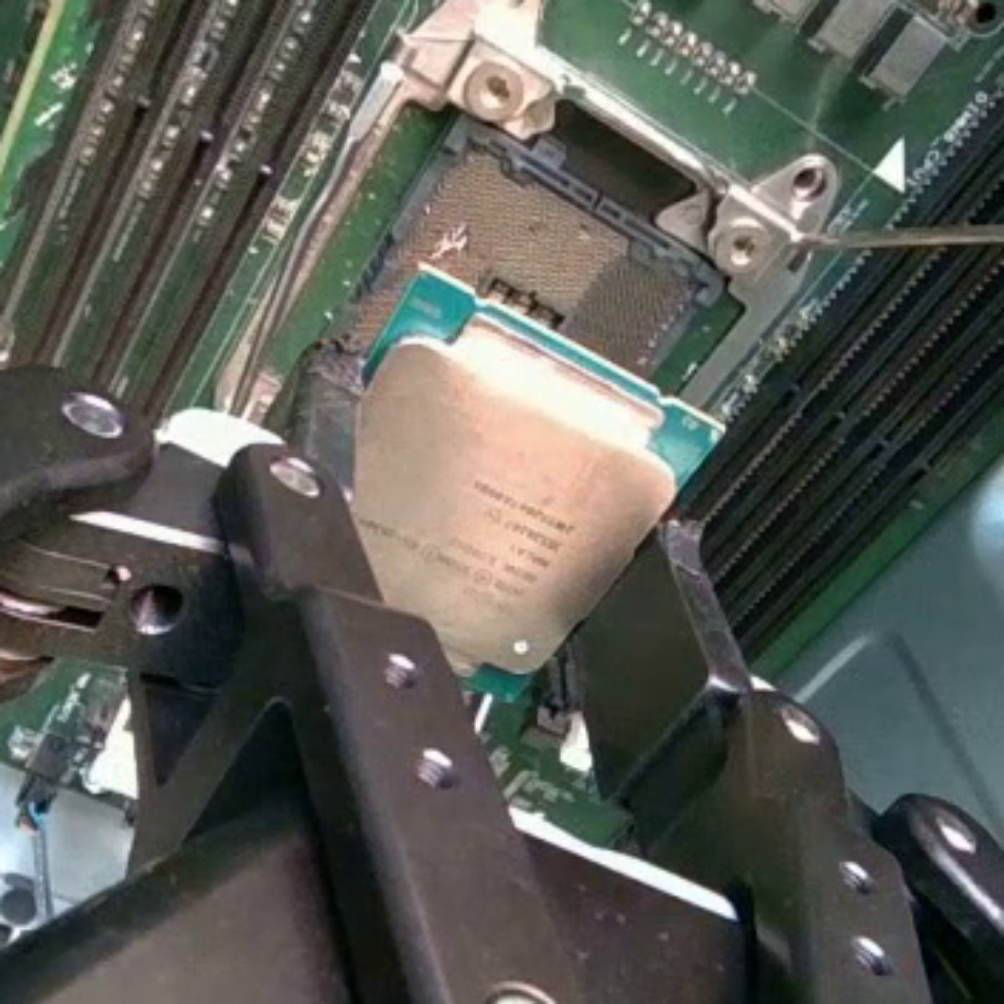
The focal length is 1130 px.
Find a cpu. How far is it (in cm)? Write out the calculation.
Position in the image: (524, 482)
Opposite edges: (357, 416), (626, 565)
Span in the image = √((626 − 357)² + (565 − 416)²) = 308 px
Actual span ≈ 4.2 cm
Distance = focal length × actual span ÷ span in the image = 1130 × 4.2 ÷ 308 = 15.4 cm
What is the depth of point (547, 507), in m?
0.146
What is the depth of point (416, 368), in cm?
13.6
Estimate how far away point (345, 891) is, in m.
0.070
